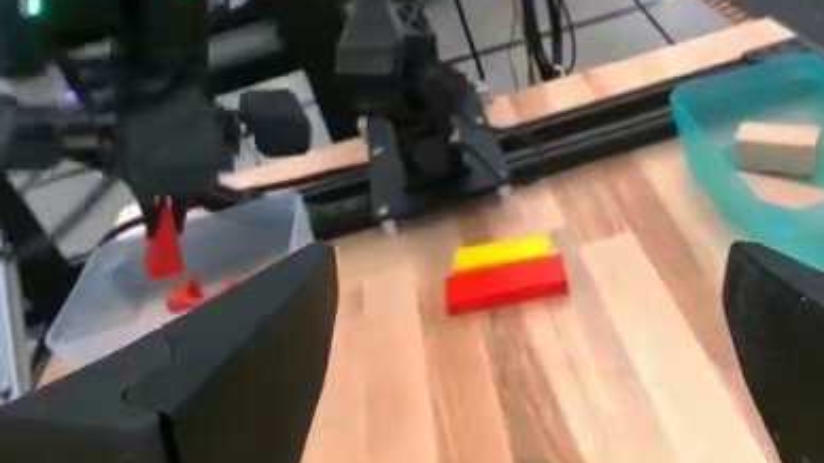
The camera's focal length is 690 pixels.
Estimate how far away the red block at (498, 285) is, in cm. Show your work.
True size ≈ 8.9 cm
Edge pixels: (446, 295), (565, 273)
Apparent size = sqrt((565 - 446)^2 + (295 - 273)^2) = 121 px
Distance from the camera = focal length * true size / apparent size = 690 * 8.9 / 121 = 50.8 cm
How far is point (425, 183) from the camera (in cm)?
63.1
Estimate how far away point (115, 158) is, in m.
0.43
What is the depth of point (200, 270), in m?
0.61
